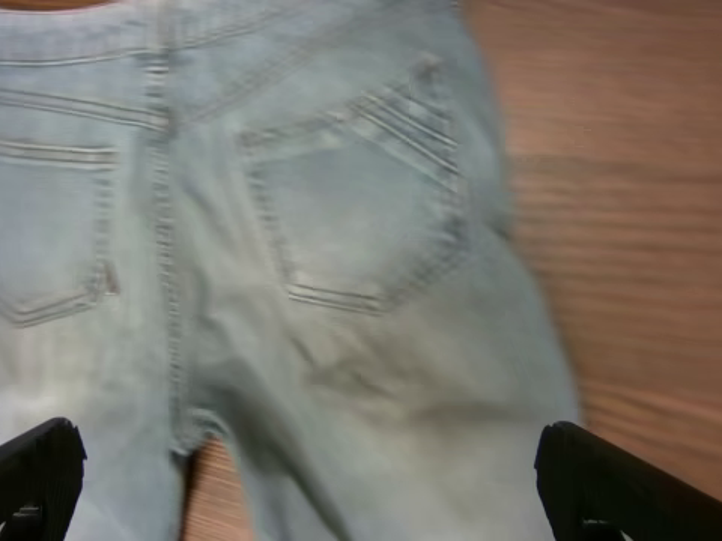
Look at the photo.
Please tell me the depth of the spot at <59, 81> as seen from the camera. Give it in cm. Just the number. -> 32.9
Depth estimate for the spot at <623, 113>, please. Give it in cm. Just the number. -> 28.1
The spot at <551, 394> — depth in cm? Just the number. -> 29.2
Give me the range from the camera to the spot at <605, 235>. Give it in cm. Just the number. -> 28.5
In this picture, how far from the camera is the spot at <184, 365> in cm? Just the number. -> 32.4
